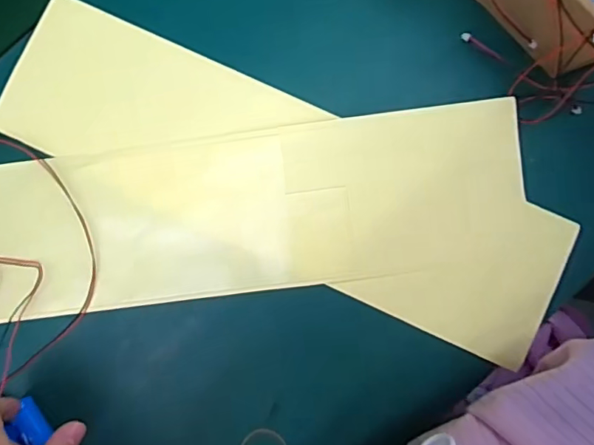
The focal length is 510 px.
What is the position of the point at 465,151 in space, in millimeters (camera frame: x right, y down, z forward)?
(114, -49, 365)

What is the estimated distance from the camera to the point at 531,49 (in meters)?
0.36

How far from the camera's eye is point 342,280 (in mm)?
355

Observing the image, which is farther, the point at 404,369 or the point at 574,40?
the point at 404,369

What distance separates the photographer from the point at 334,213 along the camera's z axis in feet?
1.18

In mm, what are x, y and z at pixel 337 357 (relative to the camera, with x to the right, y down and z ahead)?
(26, 90, 349)

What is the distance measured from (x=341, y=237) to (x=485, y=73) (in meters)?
0.15

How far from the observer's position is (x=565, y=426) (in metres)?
0.25

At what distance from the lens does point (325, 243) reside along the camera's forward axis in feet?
1.17

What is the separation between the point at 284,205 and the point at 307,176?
0.03 m

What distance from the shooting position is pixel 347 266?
356 millimetres

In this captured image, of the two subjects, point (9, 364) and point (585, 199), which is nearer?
point (9, 364)

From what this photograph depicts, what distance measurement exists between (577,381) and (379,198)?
154 mm

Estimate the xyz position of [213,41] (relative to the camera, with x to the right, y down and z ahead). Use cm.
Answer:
(-6.0, -13.0, 36.1)

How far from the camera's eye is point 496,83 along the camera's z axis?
362 millimetres

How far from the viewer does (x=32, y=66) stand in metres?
0.34

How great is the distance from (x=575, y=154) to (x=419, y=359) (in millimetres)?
178

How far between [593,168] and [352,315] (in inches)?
7.67

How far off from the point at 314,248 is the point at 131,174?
0.451 ft

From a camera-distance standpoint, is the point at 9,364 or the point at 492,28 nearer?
the point at 9,364

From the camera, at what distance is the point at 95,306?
343mm
